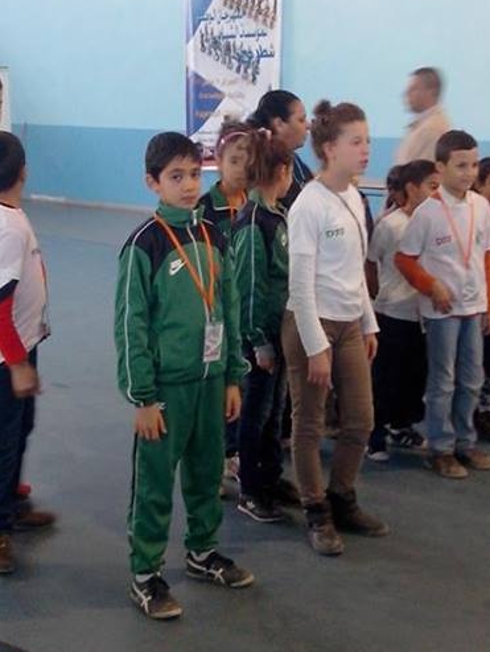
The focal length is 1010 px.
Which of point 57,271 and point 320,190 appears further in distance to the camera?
point 57,271

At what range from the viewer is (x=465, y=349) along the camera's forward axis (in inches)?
141

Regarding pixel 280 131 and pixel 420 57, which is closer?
pixel 280 131

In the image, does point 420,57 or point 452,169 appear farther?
point 420,57

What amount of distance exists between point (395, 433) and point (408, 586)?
51.2 inches

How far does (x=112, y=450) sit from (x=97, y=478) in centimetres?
29

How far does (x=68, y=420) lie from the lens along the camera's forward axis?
4323mm

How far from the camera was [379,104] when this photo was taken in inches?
370

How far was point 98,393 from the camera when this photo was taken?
4694 millimetres

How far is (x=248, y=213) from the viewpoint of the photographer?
3.04 metres

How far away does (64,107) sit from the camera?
12.6m

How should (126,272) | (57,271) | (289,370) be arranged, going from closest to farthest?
(126,272) < (289,370) < (57,271)

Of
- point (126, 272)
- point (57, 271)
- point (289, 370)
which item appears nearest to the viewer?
point (126, 272)

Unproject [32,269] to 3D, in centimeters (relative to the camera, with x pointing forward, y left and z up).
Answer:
(290, 60, 16)

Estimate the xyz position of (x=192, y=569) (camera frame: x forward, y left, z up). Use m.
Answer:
(2.84, 0.14, -0.67)

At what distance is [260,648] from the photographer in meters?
2.46

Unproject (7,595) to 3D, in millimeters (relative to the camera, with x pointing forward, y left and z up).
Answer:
(2789, 635, -724)

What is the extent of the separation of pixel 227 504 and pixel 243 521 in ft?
0.56

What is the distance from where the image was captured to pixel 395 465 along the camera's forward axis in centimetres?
374

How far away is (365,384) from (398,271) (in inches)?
33.1

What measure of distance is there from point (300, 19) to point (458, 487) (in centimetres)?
736

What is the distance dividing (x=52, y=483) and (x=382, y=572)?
4.32 ft

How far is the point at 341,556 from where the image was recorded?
2971 millimetres
